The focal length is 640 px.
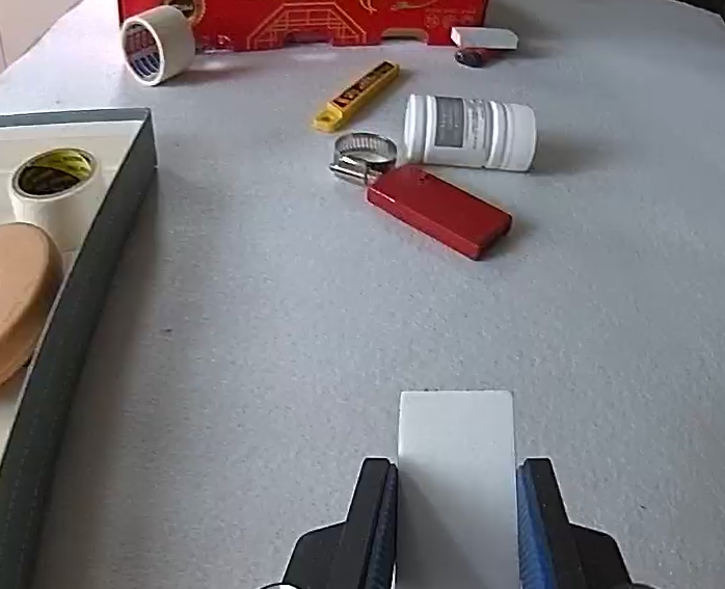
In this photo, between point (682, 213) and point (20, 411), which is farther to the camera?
point (682, 213)

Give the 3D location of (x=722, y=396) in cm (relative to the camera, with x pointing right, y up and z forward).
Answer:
(15.6, -4.4, 24.4)

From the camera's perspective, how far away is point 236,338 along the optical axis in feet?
0.843

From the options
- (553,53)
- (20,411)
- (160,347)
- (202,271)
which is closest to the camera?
(20,411)

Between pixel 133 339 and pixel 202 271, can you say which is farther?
pixel 202 271

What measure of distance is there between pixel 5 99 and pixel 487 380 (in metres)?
0.396

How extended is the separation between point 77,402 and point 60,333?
0.099ft

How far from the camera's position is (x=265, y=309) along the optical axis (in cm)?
27.0

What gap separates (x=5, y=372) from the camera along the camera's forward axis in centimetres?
20.6

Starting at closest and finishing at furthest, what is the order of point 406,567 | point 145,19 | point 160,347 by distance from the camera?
point 406,567, point 160,347, point 145,19

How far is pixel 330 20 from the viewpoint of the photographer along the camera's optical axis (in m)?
0.463

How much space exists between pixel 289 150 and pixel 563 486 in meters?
0.241

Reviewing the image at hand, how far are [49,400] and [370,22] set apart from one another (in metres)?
0.382

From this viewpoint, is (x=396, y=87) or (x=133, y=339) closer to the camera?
(x=133, y=339)

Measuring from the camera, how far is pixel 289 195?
32.9 centimetres

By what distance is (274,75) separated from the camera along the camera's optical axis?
43.5cm

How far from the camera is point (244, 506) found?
203 millimetres

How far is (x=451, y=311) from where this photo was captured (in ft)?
0.899

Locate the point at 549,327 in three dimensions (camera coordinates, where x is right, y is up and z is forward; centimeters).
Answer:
(8.1, -1.4, 27.0)

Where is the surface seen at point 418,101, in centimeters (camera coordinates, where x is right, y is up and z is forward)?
(2.8, 10.5, 33.5)

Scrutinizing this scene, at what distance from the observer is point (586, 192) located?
35.0cm

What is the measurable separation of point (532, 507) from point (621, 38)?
0.587m

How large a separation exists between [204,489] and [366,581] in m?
0.137
